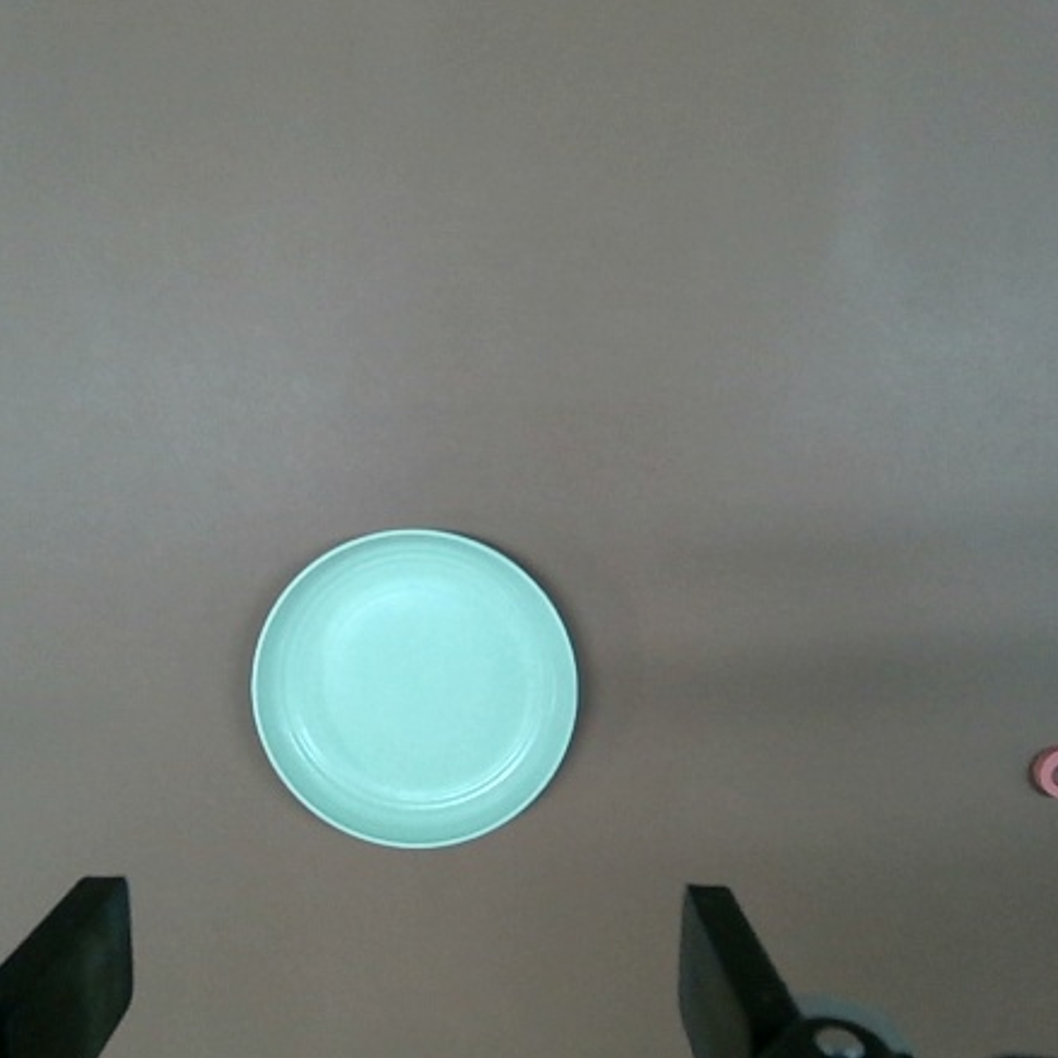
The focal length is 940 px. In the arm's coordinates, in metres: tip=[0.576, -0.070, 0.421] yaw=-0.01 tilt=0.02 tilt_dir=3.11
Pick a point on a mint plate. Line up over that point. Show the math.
Mint plate: at (413, 685)
Going straight down, the gripper lands at: (468, 619)
Offset right in the image ≈ -0.037 m
Offset up in the image ≈ -0.041 m
Image right, in the arm's axes = (cos(yaw), sin(yaw)) = (cos(-0.01), sin(-0.01)) = (1.000, -0.010)
Image up, in the arm's axes = (-sin(yaw), cos(yaw)) = (0.010, 1.000)
Move = offset right · image right + offset up · image up = -0.037 · (1.000, -0.010) + (-0.041) · (0.010, 1.000) = (-0.037, -0.041) m
Goal = tip + move = (0.576, -0.070) + (-0.037, -0.041) = (0.539, -0.111) m
Distance to move = √((-0.037)² + (-0.041)²) = 0.055 m
Lined up before moving (within 0.02 m)? 0.055 ≥ 0.02, so no
